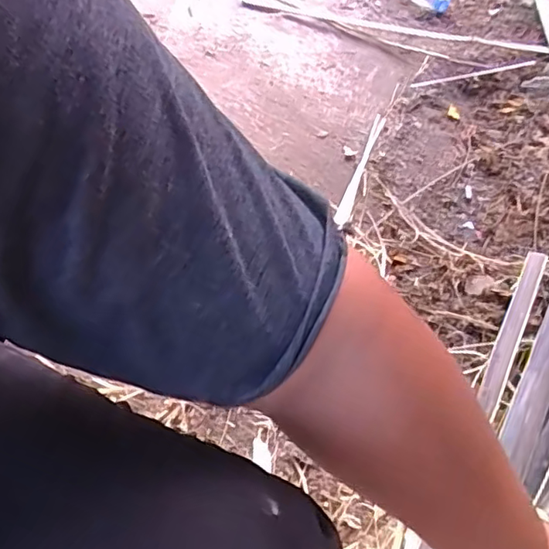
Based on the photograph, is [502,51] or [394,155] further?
[502,51]

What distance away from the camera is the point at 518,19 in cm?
126.5

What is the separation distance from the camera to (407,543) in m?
0.559

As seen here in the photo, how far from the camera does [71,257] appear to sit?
18.1 centimetres

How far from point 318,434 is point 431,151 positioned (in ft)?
2.641

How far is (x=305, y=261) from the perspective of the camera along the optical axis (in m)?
0.241

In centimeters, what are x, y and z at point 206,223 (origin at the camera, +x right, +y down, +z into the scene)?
(-2.4, -1.8, 20.0)

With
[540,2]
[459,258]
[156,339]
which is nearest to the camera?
[156,339]

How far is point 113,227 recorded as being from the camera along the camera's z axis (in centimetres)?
18.2

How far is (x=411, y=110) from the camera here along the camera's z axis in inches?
42.48

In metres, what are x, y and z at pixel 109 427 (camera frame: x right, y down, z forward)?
(-0.078, 0.072, 0.273)

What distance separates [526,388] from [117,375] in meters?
0.511

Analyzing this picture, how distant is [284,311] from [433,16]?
1266 millimetres

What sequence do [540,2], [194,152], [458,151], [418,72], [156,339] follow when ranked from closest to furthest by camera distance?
1. [194,152]
2. [156,339]
3. [458,151]
4. [418,72]
5. [540,2]

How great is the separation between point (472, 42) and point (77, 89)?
3.990 feet

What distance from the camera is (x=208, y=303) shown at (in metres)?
0.212

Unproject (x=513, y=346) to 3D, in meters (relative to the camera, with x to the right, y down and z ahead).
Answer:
(0.273, 0.081, 0.663)

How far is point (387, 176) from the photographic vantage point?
97.7cm

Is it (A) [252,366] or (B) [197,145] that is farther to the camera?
(A) [252,366]

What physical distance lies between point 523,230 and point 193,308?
2.389 feet

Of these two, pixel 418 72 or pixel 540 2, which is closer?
pixel 418 72

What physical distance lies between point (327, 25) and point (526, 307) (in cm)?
84.7

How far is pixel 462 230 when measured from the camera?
87.1 cm
